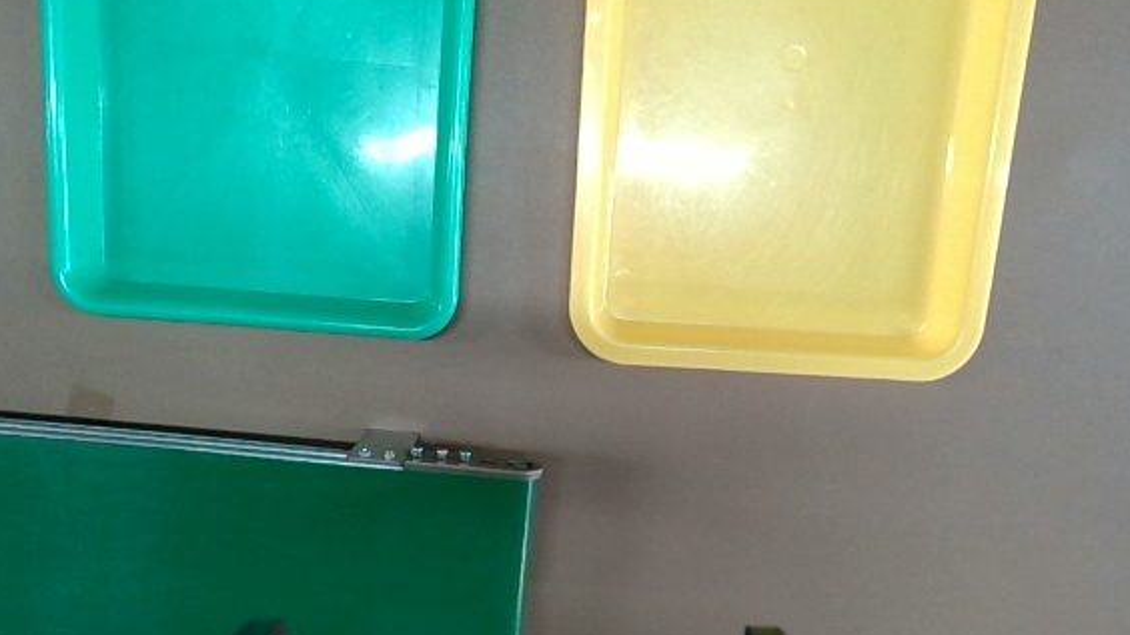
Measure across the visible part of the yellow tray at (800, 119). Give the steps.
True size ~ 26.5 cm
Opposite edges: (579, 108), (1015, 132)
Apparent size = sqrt((1015 - 579)**2 + (132 - 108)**2) = 437 px
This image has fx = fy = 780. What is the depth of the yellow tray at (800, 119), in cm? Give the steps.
Depth = focal length * true size / apparent size = 780 * 26.5 / 437 = 47.3 cm
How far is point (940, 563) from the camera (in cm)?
55.0
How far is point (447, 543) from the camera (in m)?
0.47
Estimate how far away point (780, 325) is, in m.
0.52
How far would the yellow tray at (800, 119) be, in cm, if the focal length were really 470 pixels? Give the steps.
Depth = focal length * true size / apparent size = 470 * 26.5 / 437 = 28.5 cm
